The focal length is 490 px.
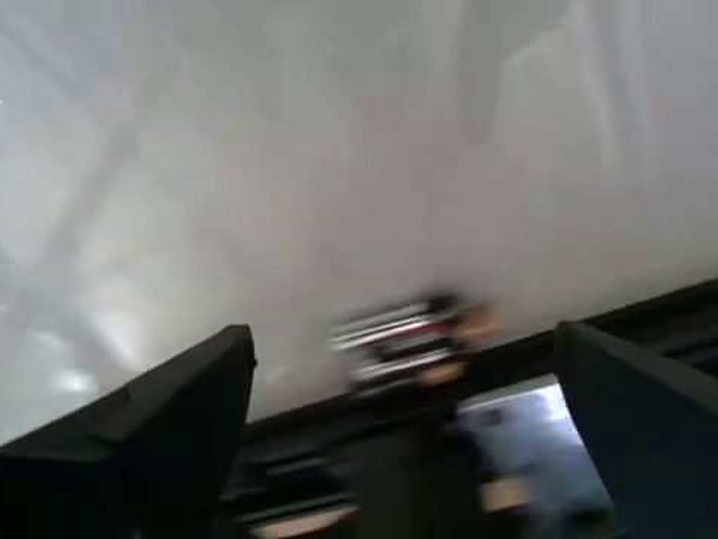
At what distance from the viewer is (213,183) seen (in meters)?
0.134

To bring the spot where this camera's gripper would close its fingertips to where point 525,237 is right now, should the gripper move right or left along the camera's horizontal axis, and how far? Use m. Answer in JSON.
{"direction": "right", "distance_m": 0.041}

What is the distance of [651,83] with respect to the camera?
0.116 m

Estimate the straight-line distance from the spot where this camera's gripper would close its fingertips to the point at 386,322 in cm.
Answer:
6.6

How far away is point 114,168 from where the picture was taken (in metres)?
0.130

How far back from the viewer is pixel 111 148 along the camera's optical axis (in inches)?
4.94

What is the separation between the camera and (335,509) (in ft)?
0.741

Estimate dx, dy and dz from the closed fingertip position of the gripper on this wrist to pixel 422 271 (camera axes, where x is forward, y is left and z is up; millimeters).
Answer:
(50, -10, 17)

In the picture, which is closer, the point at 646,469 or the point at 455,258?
the point at 646,469

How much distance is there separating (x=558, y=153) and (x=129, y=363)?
171 millimetres

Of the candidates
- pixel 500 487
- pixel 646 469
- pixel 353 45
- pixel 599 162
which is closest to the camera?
pixel 646 469

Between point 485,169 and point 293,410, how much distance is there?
0.454 feet

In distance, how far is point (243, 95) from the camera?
11.6cm

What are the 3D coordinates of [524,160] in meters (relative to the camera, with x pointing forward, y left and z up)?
(0.130, -0.045, 0.029)

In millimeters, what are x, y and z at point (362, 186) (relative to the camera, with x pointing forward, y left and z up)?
(135, -1, 23)

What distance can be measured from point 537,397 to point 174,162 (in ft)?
0.473

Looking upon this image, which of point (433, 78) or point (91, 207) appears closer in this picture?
point (433, 78)

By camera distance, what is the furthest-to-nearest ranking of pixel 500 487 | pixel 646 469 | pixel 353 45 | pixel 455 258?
pixel 500 487, pixel 455 258, pixel 353 45, pixel 646 469

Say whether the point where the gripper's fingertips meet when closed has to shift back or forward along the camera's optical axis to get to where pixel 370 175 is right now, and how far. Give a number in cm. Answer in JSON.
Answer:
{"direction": "forward", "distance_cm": 2.4}

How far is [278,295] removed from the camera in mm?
166

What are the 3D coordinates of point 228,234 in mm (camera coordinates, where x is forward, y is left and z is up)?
(146, 39, 11)

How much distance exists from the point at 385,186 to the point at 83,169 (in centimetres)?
8.2

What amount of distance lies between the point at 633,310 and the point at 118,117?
6.82 inches

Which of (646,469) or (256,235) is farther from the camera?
(256,235)

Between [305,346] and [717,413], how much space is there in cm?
13.9

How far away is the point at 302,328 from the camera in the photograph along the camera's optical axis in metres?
0.178

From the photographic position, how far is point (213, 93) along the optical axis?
0.380 ft
